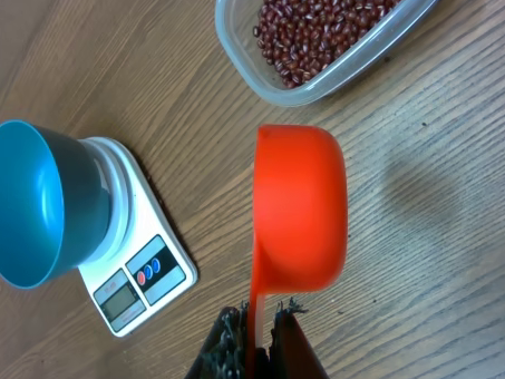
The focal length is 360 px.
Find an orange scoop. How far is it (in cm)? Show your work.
Pixel: (300, 174)
Endpoints: (254, 235), (346, 238)
Apparent size = sqrt((346 - 254)^2 + (238 - 235)^2) = 92 px
True size: about 2.4 cm
Depth = focal length * true size / apparent size = 360 * 2.4 / 92 = 9.4 cm
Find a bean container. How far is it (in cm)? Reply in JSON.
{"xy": [241, 40], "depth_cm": 26.7}
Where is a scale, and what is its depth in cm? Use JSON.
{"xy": [139, 271], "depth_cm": 38.9}
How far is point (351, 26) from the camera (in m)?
0.243
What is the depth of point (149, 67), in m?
0.398
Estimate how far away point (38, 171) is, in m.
0.418
